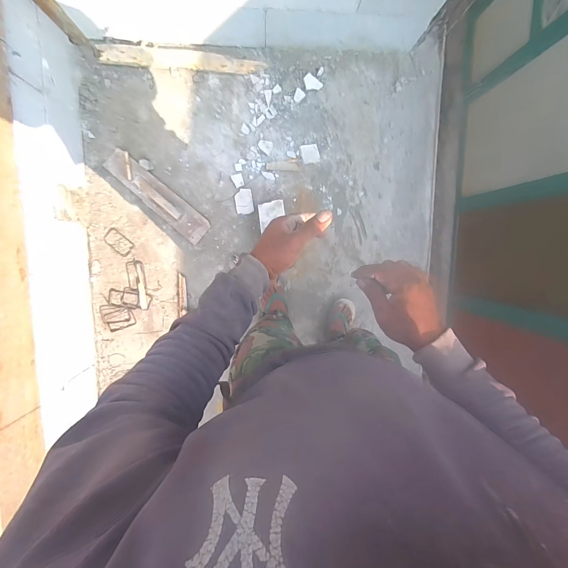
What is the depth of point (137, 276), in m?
1.36
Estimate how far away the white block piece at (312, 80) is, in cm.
129.0
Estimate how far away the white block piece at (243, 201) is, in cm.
135.3
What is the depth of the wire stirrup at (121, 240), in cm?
133.9
